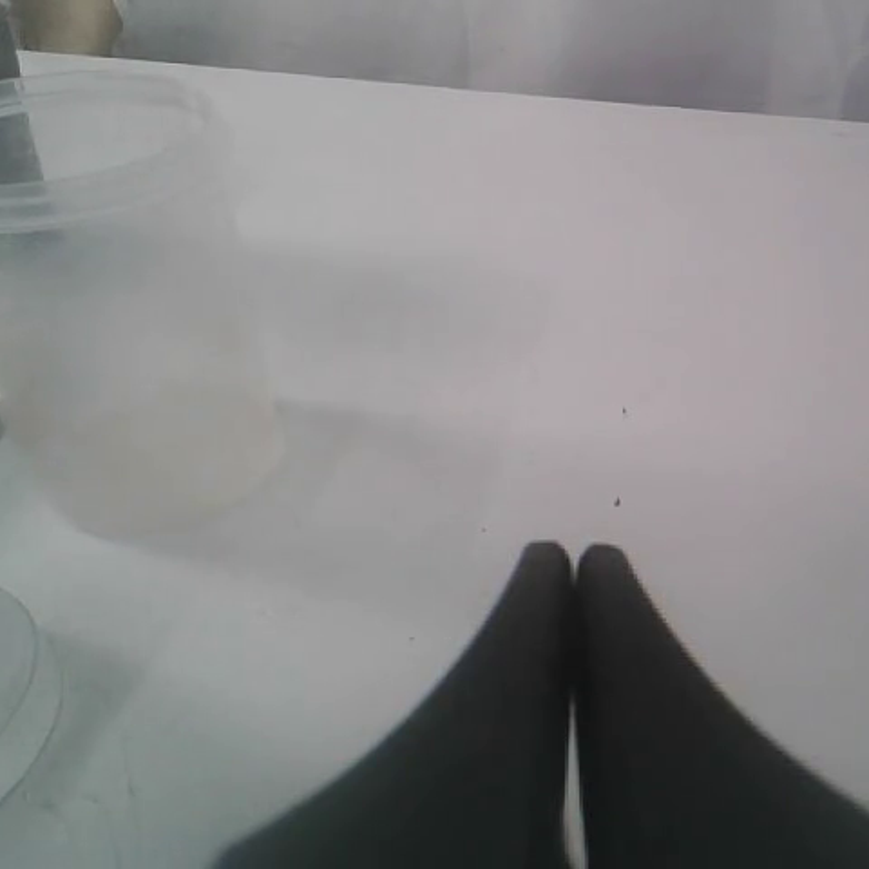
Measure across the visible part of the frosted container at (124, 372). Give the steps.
Real size ≈ 15.7 cm
Edges: (69, 74), (155, 528)
Size in pixels = √((155 - 69)² + (528 - 74)²) = 462 px
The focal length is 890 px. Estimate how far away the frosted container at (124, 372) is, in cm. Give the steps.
Distance from the camera = focal length · real size / size in pixels = 890 · 15.7 / 462 = 30.2 cm
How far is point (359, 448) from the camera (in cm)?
36.9
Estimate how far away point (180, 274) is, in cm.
27.1
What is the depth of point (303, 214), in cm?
54.3
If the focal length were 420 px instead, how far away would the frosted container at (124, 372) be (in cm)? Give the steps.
Distance from the camera = focal length · real size / size in pixels = 420 · 15.7 / 462 = 14.3 cm
